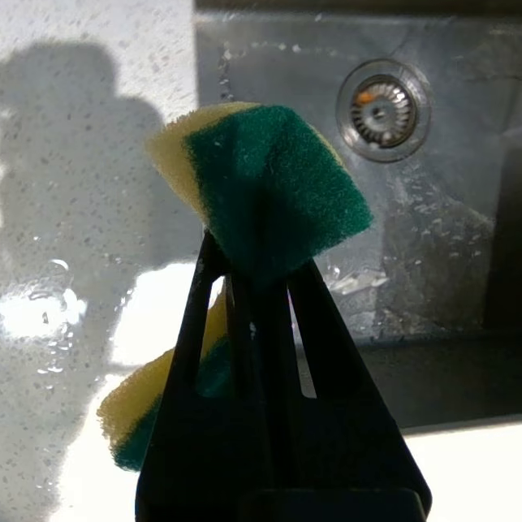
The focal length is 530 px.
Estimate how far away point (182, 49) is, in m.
0.340
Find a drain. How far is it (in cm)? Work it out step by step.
Pixel: (382, 98)
Edges: (382, 60), (382, 161)
Apparent size = 161 - 60 = 101 px
Physical size ≈ 11.4 cm
Depth = focal length * physical size / apparent size = 530 * 11.4 / 101 = 59.8 cm
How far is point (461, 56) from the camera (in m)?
0.605
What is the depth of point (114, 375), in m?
0.340
